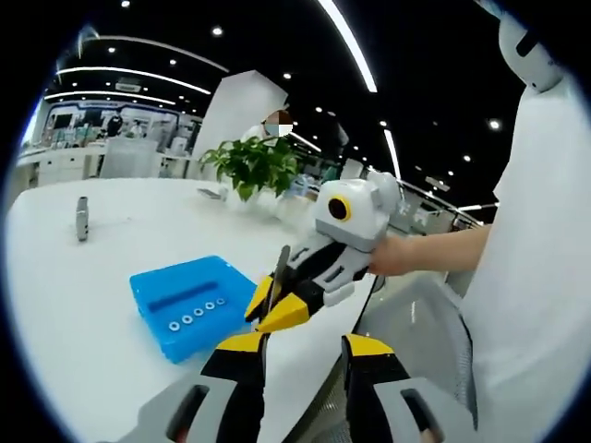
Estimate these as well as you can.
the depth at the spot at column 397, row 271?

I'd estimate 9 in.

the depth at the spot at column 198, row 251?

I'd estimate 16 in.

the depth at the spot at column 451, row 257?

I'd estimate 9 in.

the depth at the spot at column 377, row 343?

I'd estimate 3 in.

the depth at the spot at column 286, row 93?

I'd estimate 109 in.

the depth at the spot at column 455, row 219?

I'd estimate 146 in.

